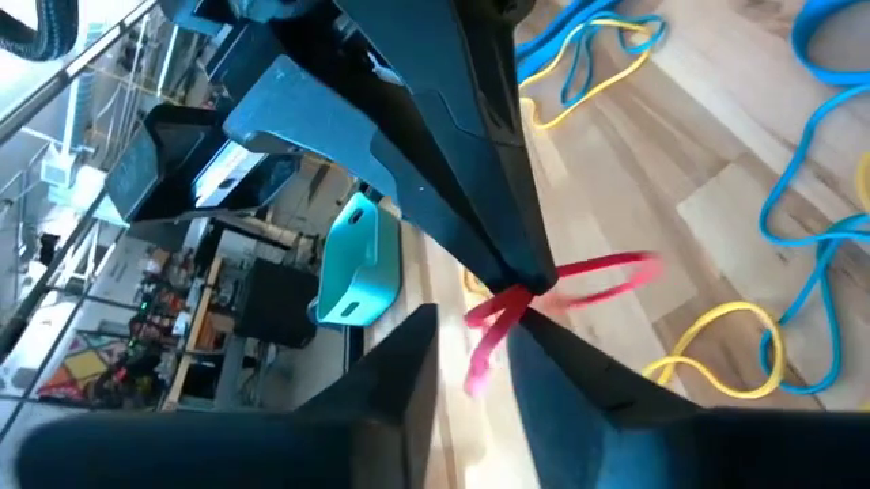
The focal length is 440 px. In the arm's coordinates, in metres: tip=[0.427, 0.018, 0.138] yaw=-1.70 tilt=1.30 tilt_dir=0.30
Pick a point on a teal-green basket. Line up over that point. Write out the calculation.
Teal-green basket: at (360, 270)
Going straight down, the gripper lands at: (776, 430)
Error right in the picture ≈ -0.275 m
Error up in the picture ≈ 0.228 m
Picture right, in the arm's axes = (cos(yaw), sin(yaw)) = (cos(-1.70), sin(-1.70)) = (-0.129, -0.992)
Picture up, in the arm's axes = (-sin(yaw), cos(yaw)) = (0.992, -0.129)
Move = error right × picture right + error up × picture up = -0.275 × (-0.129, -0.992) + 0.228 × (0.992, -0.129) = (0.262, 0.243) m
New position = tip + move = (0.427, 0.018) + (0.262, 0.243) = (0.689, 0.261) m
Length of the move = √(0.262² + 0.243²) = 0.357 m
Lined up to begin with (within 0.02 m)? 0.357 ≥ 0.02, so no
